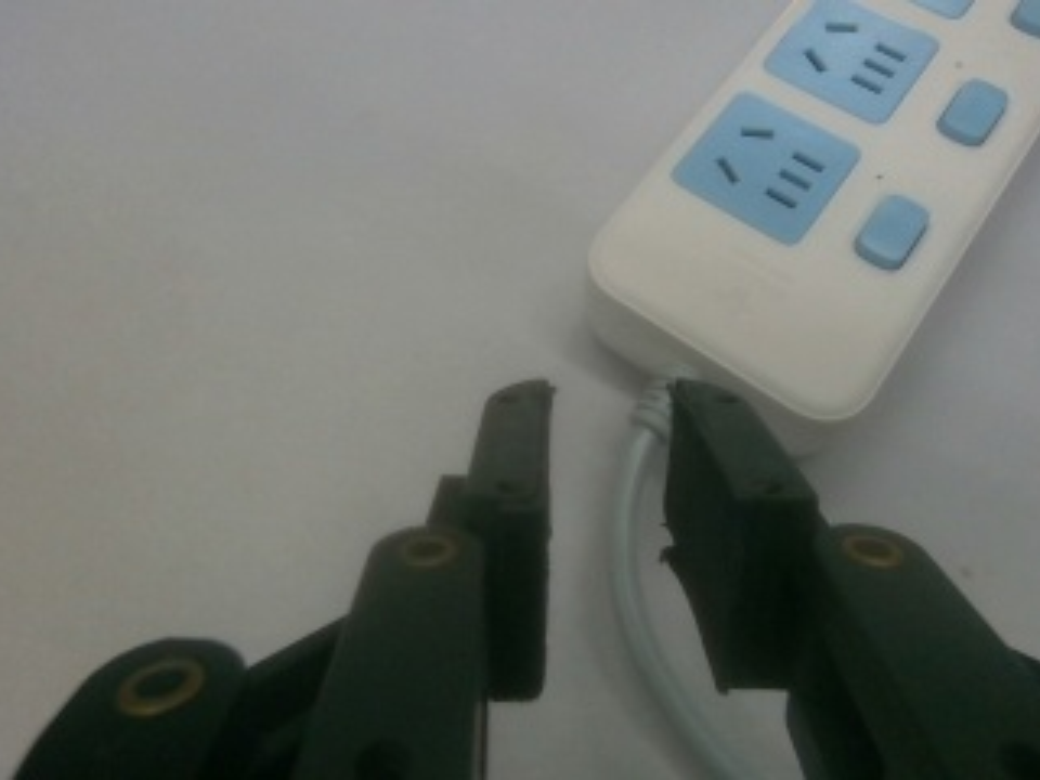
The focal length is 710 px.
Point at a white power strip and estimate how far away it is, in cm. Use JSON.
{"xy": [781, 245], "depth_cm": 15.9}
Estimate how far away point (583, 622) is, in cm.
15.9
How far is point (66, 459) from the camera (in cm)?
17.8
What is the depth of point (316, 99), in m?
0.217
